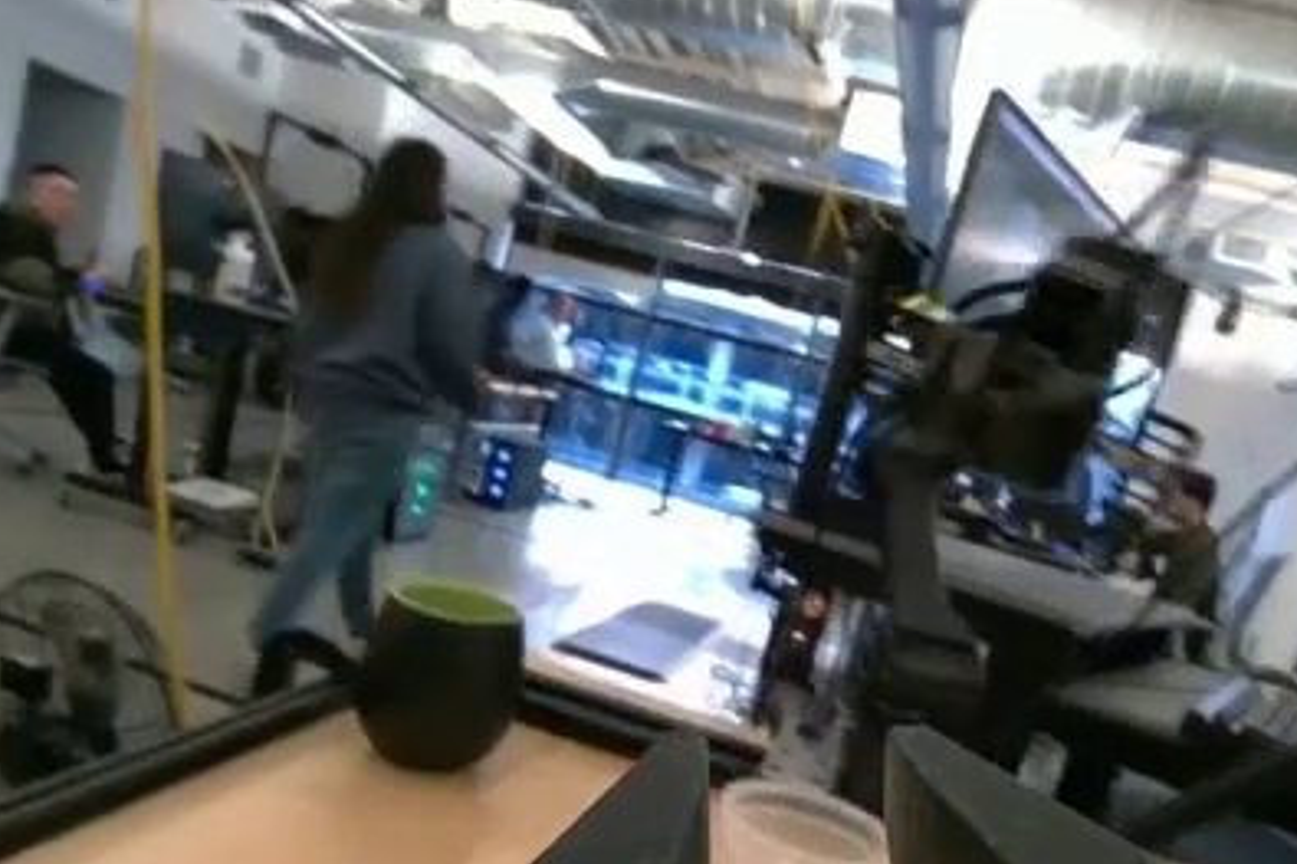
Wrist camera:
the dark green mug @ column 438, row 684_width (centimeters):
9.8
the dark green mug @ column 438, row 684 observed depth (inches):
25.1
